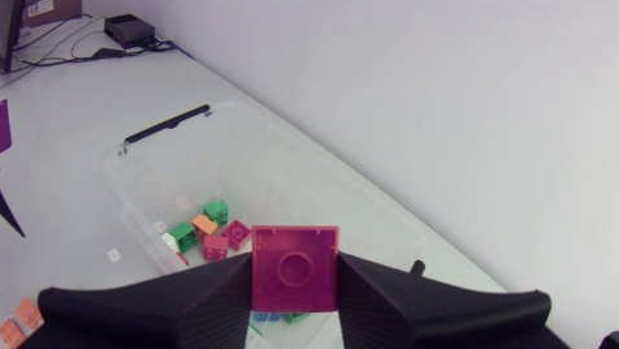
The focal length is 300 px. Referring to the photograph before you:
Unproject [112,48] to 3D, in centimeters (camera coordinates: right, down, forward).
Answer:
(-60.9, -39.8, 71.3)

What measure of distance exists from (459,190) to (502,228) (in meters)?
0.117

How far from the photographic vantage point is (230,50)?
2.301 feet

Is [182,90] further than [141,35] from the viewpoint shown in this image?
No

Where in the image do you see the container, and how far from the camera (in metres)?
[176,158], 0.309 metres

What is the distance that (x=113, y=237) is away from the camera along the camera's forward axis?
34.5 centimetres

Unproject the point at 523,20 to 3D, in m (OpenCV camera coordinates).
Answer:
(0.322, -0.232, 0.312)

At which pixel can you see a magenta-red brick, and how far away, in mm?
(294,268), 100 mm

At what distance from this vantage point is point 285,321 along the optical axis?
1.129 feet

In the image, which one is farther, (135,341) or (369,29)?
(369,29)

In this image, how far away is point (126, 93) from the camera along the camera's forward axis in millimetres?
588

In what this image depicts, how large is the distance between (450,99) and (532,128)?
152mm

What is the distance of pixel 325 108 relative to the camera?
0.611m

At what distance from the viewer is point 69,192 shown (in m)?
0.364

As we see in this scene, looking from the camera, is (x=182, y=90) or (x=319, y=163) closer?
(x=319, y=163)

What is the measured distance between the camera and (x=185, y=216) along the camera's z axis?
374 mm

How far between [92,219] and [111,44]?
0.732 metres

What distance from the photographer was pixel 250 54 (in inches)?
26.30

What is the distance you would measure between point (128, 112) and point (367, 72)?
50.0 cm
